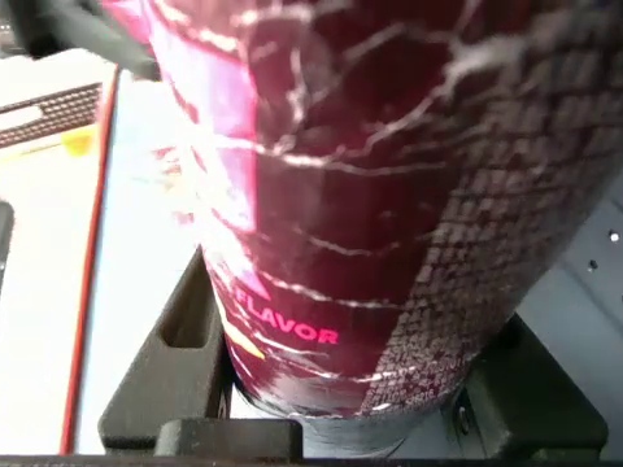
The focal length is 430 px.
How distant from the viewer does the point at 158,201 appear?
358 millimetres

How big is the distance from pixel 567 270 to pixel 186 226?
277mm

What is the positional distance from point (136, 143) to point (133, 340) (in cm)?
22.9

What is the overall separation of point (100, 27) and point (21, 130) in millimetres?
544

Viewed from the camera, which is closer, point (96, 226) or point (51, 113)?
point (96, 226)

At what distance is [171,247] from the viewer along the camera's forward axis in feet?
1.054

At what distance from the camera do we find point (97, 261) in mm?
310

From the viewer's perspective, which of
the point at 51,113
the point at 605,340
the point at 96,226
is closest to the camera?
the point at 605,340

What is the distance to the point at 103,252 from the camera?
0.318 m

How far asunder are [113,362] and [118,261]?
85 mm

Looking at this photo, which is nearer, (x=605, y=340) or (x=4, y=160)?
(x=605, y=340)

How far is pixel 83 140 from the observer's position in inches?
25.70

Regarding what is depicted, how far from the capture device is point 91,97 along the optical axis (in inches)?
24.17

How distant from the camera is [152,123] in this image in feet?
1.460

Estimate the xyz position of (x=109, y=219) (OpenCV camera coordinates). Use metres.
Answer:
(-0.167, -0.011, 0.344)

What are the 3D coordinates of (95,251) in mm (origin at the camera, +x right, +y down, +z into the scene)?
(-165, 14, 316)

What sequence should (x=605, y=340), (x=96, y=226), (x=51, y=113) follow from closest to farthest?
1. (x=605, y=340)
2. (x=96, y=226)
3. (x=51, y=113)

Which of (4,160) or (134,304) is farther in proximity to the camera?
(4,160)

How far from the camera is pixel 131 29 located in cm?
17.4

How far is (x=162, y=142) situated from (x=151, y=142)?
0.012 m

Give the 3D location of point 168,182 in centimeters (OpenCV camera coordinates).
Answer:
(-12.9, -4.6, 37.7)

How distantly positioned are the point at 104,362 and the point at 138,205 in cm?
14.7

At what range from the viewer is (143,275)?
30.3cm
